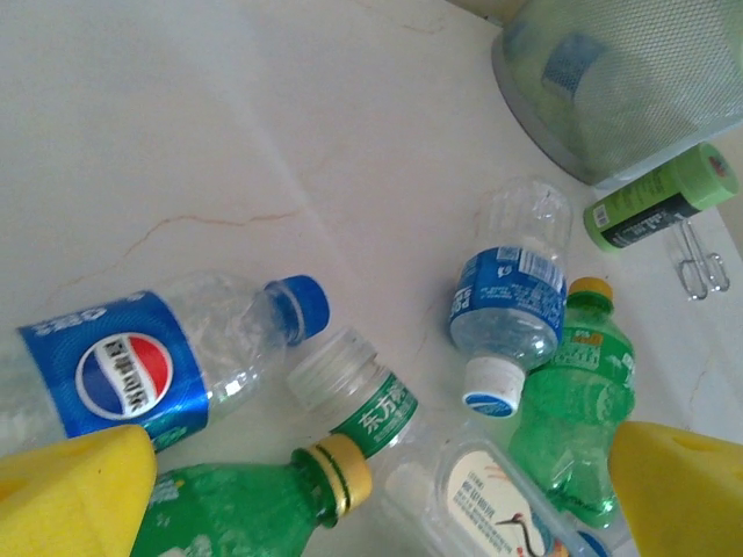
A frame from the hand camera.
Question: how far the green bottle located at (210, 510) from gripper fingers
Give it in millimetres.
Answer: approx 77 mm

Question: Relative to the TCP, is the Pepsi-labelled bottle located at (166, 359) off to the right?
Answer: No.

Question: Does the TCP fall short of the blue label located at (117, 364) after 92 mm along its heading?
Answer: No.

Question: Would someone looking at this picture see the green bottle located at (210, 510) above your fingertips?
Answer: No.

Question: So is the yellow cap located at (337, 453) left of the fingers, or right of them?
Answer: Left, as far as I can tell.

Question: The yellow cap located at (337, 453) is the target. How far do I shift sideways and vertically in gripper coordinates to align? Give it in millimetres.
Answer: Move the gripper 16 mm left and 69 mm down.

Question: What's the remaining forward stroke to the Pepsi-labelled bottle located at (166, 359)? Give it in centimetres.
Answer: About 5.4 cm.

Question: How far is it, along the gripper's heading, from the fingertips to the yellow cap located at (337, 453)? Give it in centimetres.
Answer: 6.3 cm from the fingertips.

